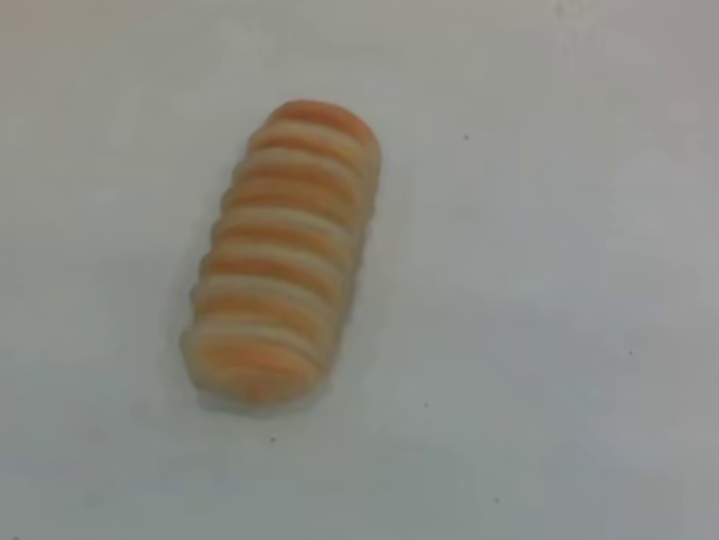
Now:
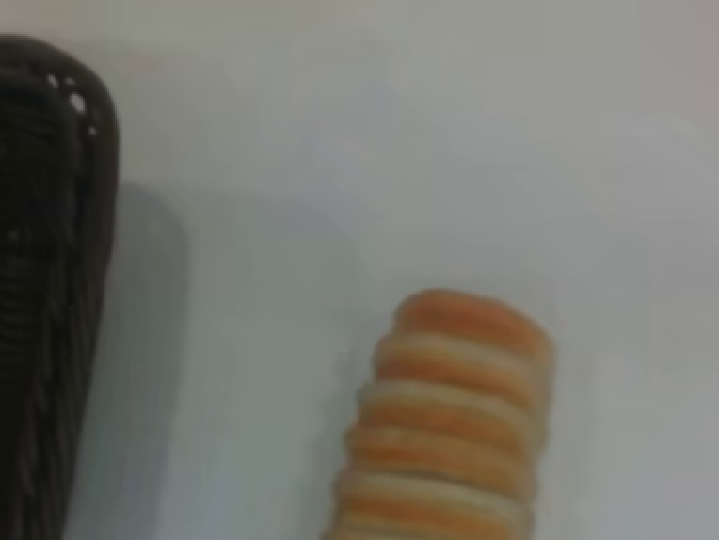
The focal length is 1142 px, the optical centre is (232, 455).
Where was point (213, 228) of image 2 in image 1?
[127, 75]
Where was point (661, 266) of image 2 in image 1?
[464, 123]
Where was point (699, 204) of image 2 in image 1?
[492, 86]
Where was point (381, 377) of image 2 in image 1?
[253, 151]
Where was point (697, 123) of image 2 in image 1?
[492, 36]
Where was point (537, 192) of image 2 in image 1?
[375, 71]
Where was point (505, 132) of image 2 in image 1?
[353, 31]
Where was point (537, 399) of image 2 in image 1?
[370, 175]
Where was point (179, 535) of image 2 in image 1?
[86, 278]
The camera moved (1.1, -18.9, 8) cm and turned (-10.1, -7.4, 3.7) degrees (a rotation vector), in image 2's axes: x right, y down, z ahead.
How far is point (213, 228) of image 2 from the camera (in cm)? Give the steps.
Match in image 1: (127, 75)
Lens distortion: small
Corrected for the turn = (127, 75) rotated by (10.1, 7.4, -3.7) degrees = (240, -159)
Parallax in y = -159 - 228 = -387 px
Pixels from centre = -159 - 455 = -614 px
Depth = (focal length * move down - pixels from centre * move ahead) / parallax = (1142 * (-18.9) - (-614) * 8) / (-387) = (-21583.8 - (-4912)) / (-387) = -16671.8 / (-387) = 43.1 cm
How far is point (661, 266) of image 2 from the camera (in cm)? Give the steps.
Match in image 1: (464, 123)
Lens distortion: small
Corrected for the turn = (464, 123) rotated by (10.1, 7.4, -3.7) degrees = (615, -148)
Parallax in y = -148 - 266 = -414 px
Pixels from centre = -148 - 455 = -603 px
Depth = (focal length * move down - pixels from centre * move ahead) / parallax = (1142 * (-18.9) - (-603) * 8) / (-414) = (-21583.8 - (-4824)) / (-414) = -16759.8 / (-414) = 40.5 cm
